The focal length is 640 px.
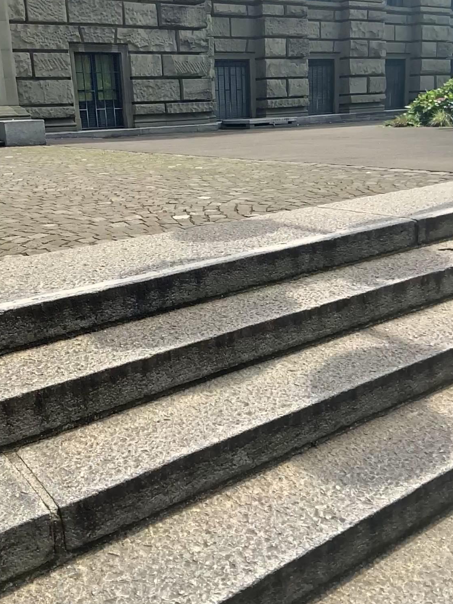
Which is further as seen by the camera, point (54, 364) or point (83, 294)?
point (83, 294)

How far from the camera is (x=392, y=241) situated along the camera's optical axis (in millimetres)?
3027

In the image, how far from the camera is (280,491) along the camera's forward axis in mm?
1796

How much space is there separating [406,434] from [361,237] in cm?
117

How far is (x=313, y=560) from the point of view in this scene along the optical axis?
1.56 m

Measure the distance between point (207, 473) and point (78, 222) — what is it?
202 centimetres

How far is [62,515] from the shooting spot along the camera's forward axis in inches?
59.1

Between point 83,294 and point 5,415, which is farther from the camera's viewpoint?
point 83,294

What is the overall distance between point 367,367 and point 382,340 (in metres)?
0.21

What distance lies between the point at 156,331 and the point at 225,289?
0.41 meters

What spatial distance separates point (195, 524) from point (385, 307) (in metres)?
1.27

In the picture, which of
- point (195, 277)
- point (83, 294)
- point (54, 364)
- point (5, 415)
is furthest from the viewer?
point (195, 277)

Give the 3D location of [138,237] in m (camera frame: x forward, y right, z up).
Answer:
(2.96, -0.41, 0.30)

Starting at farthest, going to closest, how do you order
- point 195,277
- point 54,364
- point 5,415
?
point 195,277, point 54,364, point 5,415

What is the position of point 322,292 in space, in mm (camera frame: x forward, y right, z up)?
(2519, 374, 39)

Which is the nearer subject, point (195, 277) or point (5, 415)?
point (5, 415)

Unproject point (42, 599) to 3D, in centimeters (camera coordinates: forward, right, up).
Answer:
(144, -41, -66)

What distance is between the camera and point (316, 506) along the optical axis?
5.72 ft

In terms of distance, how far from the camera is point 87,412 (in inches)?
72.7

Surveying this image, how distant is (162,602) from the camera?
4.69 ft

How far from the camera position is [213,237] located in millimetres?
2870

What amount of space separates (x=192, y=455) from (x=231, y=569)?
12.2 inches

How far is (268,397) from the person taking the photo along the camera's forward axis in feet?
6.67
